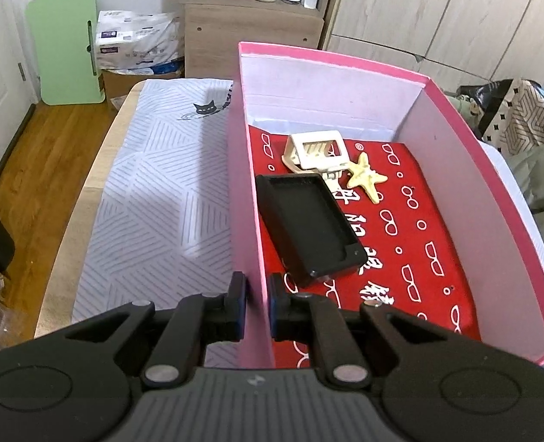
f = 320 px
Prompt: Looking at this photo, what's the depth of the cream plastic holder at (317, 151) (mm)?
Response: 278 millimeters

Prompt: Who's closer to the camera, the yellow starfish at (366, 175) or the black tray at (308, 229)?
Response: The black tray

Prompt: Which sits in front relative to the camera, the striped grey sheet at (162, 216) or the spot at pixel (15, 194)?
Response: The striped grey sheet at (162, 216)

Prompt: is the spot at pixel (33, 221) further away than 450 millimeters from cam
Response: Yes

Prompt: The spot at pixel (414, 70) or the spot at pixel (425, 195), farther from camera?
Response: The spot at pixel (414, 70)

